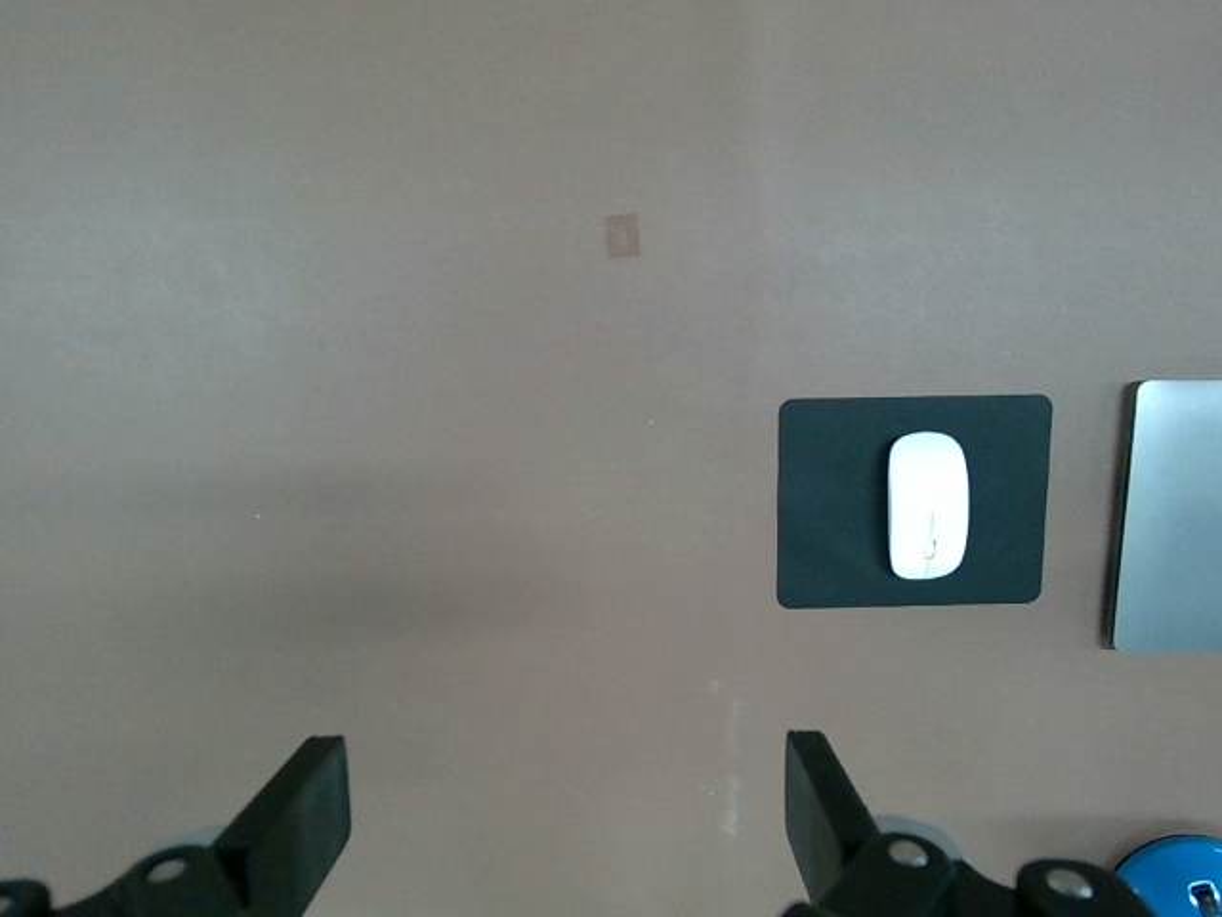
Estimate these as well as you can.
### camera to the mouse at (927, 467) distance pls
543 millimetres

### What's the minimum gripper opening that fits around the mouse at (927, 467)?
60 millimetres

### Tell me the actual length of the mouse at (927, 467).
109 millimetres

